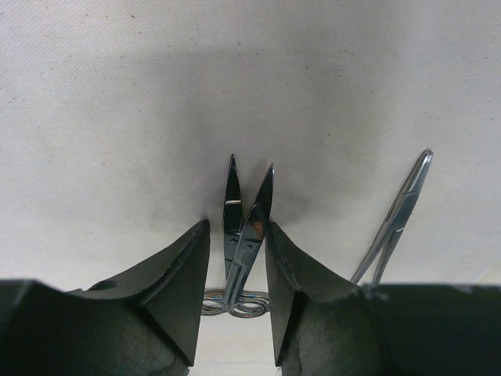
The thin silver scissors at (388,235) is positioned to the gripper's right.
